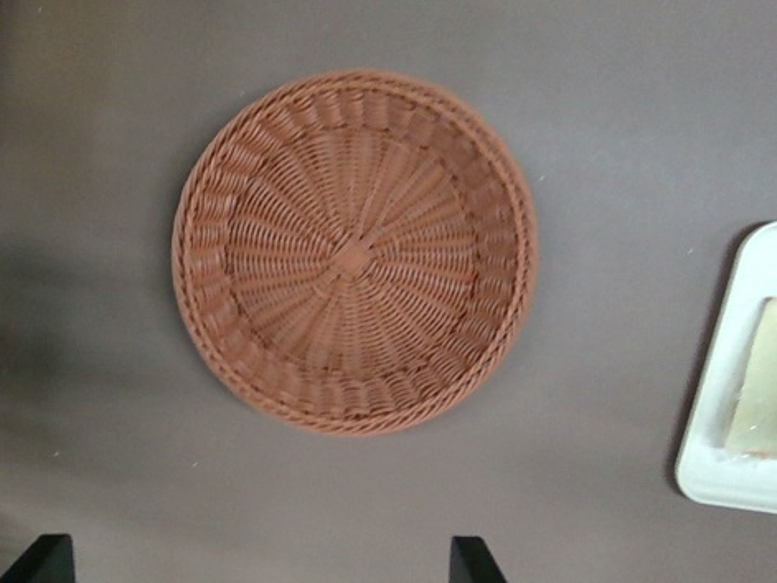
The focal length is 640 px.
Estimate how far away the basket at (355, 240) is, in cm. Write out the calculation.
Actual span ≈ 29.4 cm
Edges: (172, 252), (535, 252)
Apparent span = 535 - 172 = 363 px
Depth = focal length × actual span / apparent span = 640 × 29.4 / 363 = 51.8 cm
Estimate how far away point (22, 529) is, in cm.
63.9
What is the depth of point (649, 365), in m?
0.586
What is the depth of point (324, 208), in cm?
54.7
